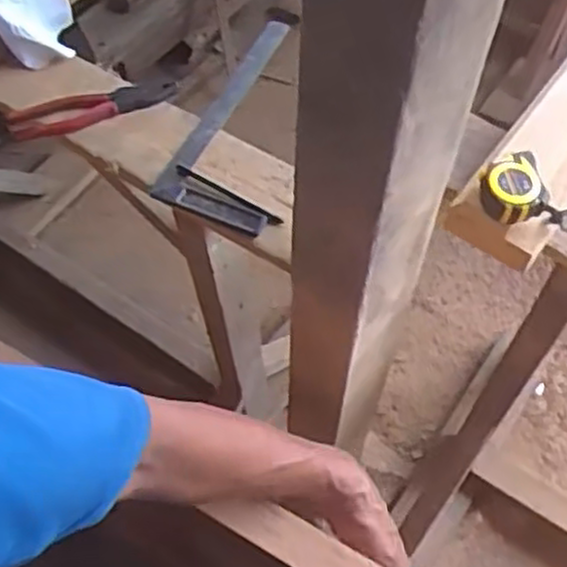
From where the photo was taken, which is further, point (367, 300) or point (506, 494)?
point (506, 494)

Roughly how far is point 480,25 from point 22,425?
358 mm

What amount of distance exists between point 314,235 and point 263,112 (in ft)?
4.557

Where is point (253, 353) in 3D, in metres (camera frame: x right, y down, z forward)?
(-0.051, 0.119, 1.343)

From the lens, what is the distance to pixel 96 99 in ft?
2.843

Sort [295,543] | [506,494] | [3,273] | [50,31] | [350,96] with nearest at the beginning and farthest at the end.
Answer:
[350,96], [295,543], [50,31], [506,494], [3,273]

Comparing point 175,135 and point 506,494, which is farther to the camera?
point 506,494

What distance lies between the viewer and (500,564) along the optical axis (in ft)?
4.569

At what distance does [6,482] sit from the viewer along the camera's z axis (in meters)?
0.380

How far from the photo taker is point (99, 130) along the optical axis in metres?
0.852

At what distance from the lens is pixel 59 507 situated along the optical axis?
447 millimetres

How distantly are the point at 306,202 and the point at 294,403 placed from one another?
0.341 meters

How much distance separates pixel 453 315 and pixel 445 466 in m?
0.446

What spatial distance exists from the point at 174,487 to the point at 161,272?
45.32 inches

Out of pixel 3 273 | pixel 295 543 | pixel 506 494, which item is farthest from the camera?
pixel 3 273

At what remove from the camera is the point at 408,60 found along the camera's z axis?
42.8 centimetres

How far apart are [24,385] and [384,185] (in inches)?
10.30

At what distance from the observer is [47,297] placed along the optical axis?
5.162 feet

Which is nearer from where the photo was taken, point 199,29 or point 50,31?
point 50,31

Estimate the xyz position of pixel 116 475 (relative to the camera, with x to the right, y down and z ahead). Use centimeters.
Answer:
(-10.2, 11.8, 48.5)

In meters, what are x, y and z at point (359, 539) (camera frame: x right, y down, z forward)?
(0.064, 0.215, 0.663)

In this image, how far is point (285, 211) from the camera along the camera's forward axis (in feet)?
2.661

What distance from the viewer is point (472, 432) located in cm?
123.8
